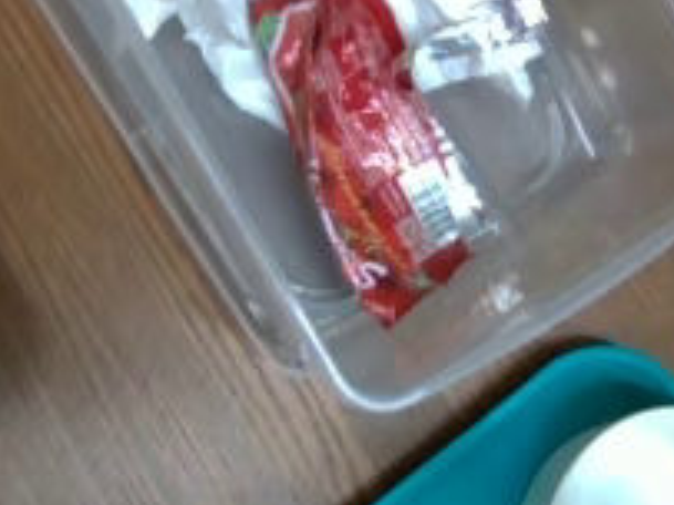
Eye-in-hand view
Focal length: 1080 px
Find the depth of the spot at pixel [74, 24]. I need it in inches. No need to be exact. 16 inches
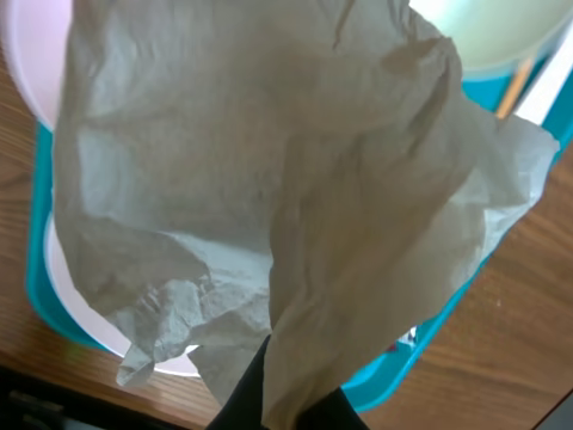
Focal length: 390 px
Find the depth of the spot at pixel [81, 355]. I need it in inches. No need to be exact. 14 inches
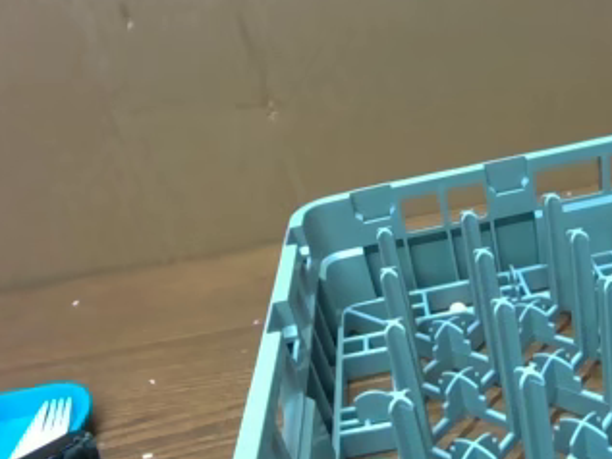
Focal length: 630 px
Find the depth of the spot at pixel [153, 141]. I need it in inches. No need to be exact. 25 inches
